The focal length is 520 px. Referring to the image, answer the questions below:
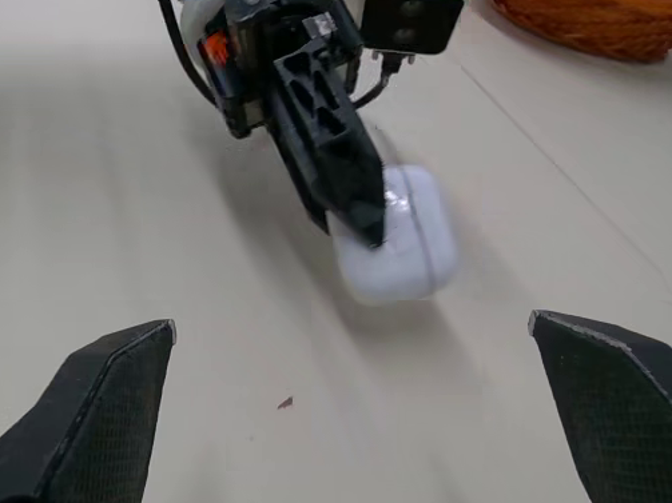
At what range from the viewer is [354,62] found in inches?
8.23

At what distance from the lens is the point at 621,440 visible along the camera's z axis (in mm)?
76

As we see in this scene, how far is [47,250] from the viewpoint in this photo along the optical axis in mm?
225

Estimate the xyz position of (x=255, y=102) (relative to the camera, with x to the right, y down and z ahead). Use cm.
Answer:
(-3.3, -6.1, 21.3)

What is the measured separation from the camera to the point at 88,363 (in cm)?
7.3

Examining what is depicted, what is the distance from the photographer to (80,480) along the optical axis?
0.061 m

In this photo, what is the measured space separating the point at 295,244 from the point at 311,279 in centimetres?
2.4

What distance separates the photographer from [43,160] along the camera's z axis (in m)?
0.266

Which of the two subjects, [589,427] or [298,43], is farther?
[298,43]

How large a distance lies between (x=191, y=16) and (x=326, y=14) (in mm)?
55

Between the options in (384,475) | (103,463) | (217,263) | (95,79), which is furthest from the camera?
(95,79)

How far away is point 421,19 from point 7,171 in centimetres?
21.3

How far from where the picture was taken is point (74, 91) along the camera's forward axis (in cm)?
31.7

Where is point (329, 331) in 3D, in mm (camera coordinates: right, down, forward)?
(-3, 35, 225)

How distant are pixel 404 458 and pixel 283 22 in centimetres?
16.9

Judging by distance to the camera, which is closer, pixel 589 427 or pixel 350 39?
pixel 589 427

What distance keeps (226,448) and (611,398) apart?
136 millimetres

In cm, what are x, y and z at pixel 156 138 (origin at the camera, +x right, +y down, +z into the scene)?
(-10.4, -6.6, 29.9)

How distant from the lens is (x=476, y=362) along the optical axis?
0.229 metres

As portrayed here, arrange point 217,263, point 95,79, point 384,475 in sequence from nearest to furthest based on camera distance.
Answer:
point 384,475, point 217,263, point 95,79

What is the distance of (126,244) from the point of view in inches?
9.33

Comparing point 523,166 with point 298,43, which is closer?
point 298,43

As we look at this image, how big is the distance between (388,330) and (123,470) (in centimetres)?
16.8
